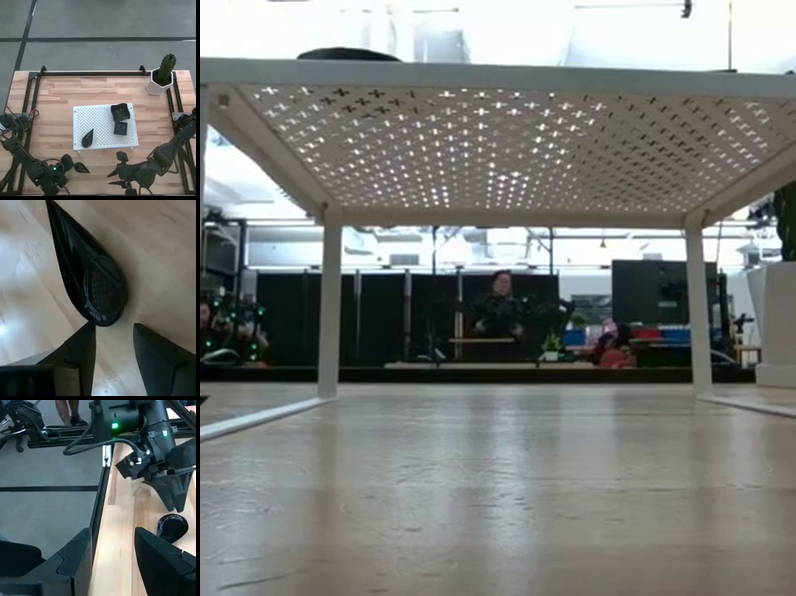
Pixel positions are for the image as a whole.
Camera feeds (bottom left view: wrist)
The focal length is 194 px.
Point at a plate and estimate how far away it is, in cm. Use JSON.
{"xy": [172, 526], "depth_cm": 32.5}
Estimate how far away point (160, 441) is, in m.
0.309
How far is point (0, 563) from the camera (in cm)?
55.6
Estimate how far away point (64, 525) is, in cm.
140.2
